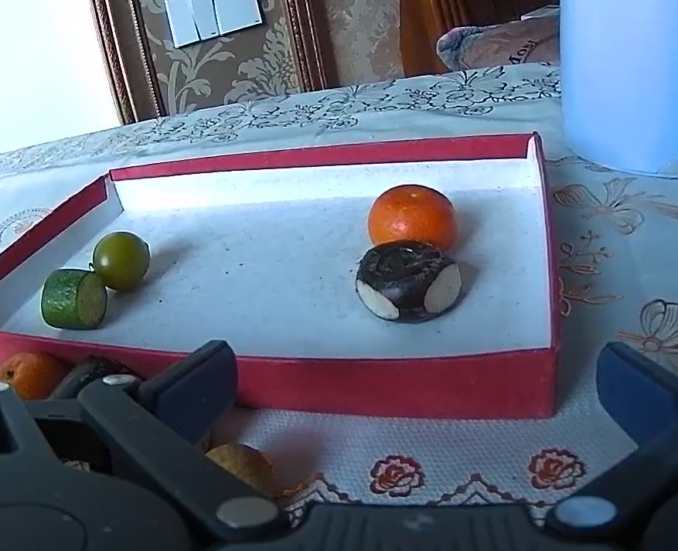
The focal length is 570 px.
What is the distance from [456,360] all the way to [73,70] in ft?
3.133

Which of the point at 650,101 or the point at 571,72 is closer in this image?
the point at 650,101

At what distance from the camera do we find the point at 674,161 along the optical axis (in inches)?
12.12

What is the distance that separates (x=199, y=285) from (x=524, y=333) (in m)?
0.177

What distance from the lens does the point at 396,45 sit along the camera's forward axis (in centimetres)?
123.6

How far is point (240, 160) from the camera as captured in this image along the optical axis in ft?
1.253

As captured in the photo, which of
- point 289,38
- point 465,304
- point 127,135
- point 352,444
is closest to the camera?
point 352,444

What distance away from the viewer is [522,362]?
0.173 meters

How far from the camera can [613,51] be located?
0.303 meters

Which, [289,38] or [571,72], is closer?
[571,72]

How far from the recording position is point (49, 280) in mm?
286

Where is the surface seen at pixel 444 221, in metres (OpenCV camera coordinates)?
(0.050, -0.026, 0.271)

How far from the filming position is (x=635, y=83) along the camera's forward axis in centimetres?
30.1

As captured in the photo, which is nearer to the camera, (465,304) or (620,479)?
(620,479)

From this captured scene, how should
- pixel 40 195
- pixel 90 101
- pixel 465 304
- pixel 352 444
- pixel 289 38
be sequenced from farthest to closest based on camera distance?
pixel 289 38 > pixel 90 101 > pixel 40 195 > pixel 465 304 > pixel 352 444

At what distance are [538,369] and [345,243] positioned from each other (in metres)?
0.162

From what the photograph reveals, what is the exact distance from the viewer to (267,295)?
0.956 ft

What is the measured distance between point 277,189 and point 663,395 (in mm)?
316

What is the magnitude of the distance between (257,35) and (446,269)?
3.008 ft

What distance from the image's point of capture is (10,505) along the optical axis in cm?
5.7

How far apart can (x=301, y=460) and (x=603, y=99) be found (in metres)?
0.281

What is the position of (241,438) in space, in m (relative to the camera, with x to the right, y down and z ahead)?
(-0.038, 0.063, 0.213)

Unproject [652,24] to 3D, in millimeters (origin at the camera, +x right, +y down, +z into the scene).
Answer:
(182, -145, 279)
